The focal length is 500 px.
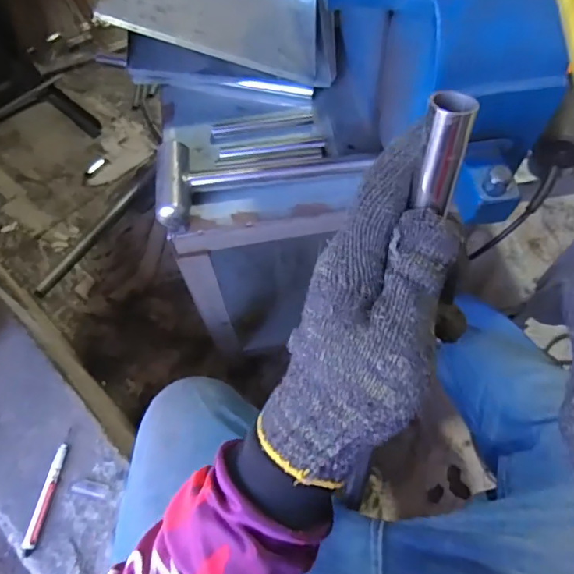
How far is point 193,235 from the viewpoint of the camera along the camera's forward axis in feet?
1.80

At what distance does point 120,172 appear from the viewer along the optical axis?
123.6 cm

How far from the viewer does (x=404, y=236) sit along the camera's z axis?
22.6 centimetres

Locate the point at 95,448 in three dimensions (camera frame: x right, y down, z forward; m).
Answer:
(-0.223, 0.186, 0.609)

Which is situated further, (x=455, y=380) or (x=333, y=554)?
(x=455, y=380)

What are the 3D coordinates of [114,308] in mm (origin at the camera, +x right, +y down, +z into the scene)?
(-366, 42, 1078)

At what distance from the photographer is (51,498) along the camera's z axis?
584 mm

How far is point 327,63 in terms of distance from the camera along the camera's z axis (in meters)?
0.62

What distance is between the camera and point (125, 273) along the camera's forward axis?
3.653 feet

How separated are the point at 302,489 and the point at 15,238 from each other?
113.0 centimetres

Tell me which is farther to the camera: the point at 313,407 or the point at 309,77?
the point at 309,77

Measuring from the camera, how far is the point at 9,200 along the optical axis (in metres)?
1.20

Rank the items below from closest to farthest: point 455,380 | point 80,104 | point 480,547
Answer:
point 480,547 < point 455,380 < point 80,104

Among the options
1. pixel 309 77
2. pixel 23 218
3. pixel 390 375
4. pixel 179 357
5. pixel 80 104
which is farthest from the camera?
pixel 80 104

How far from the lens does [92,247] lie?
114.1cm

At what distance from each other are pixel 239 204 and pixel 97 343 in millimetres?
644

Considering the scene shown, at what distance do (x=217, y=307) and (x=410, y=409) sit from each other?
471mm

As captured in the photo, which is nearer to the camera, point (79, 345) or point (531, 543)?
point (531, 543)

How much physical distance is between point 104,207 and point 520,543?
105.1 cm

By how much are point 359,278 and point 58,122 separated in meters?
1.29

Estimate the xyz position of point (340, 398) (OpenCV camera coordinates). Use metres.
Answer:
(0.024, 0.049, 0.230)

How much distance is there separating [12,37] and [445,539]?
1.45 meters

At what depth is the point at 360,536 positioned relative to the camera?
0.46 m
